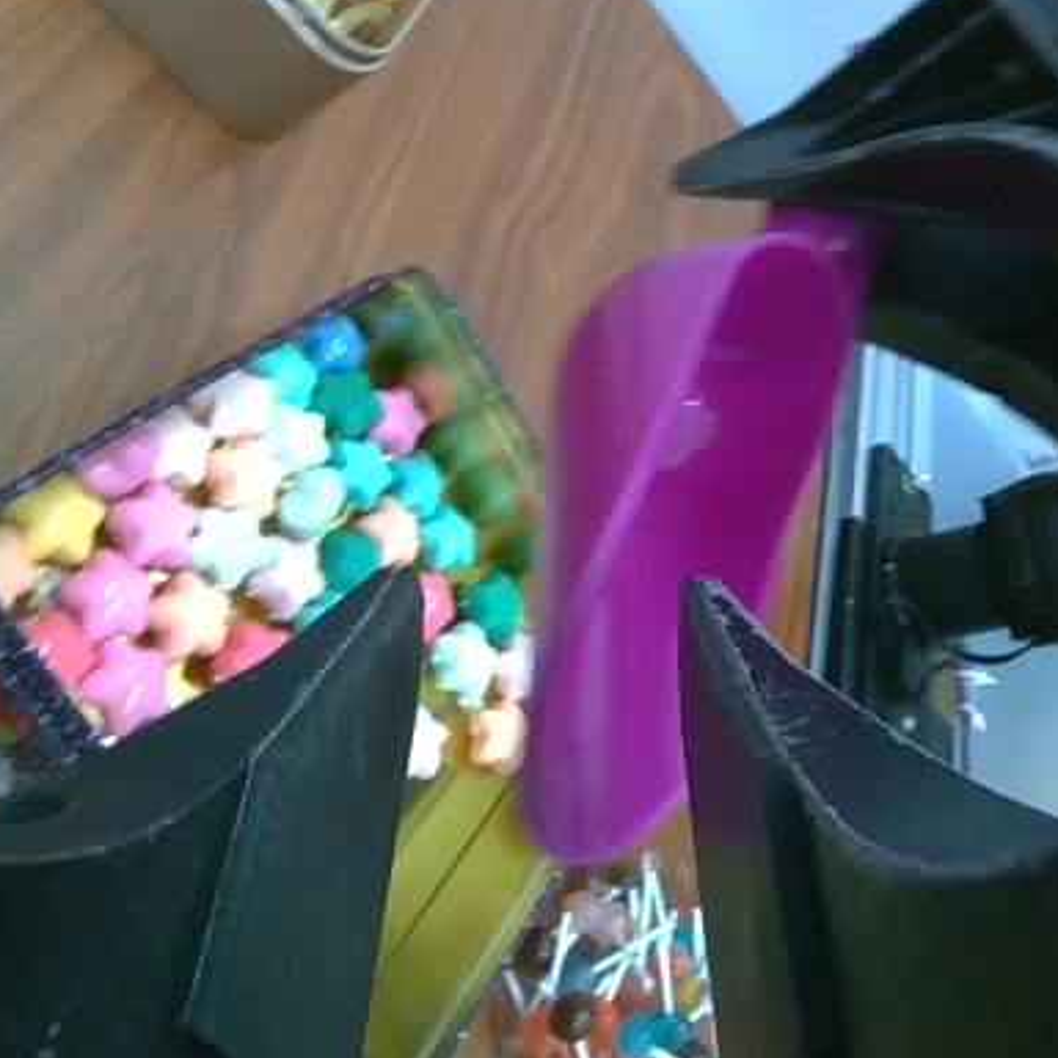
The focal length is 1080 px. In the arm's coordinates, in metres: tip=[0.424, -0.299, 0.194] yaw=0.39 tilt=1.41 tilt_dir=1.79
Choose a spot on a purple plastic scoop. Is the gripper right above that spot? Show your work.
Purple plastic scoop: at (654, 384)
Where the gripper would land: (547, 591)
Gap right in the image ≈ 0.010 m
Gap up in the image ≈ 0.033 m
Image right, in the arm's axes = (cos(yaw), sin(yaw)) = (cos(0.39), sin(0.39)) = (0.925, 0.380)
Image up, in the arm's axes = (-sin(yaw), cos(yaw)) = (-0.380, 0.925)
Move = gap right * image right + gap up * image up = 0.010 * (0.925, 0.380) + 0.033 * (-0.380, 0.925) = (-0.003, 0.034) m
New position = tip + move = (0.424, -0.299) + (-0.003, 0.034) = (0.421, -0.265) m
Distance to move = sqrt((-0.003)^2 + 0.034^2) = 0.034 m
Lined up (within 0.02 m)? 0.034 >= 0.02, so no
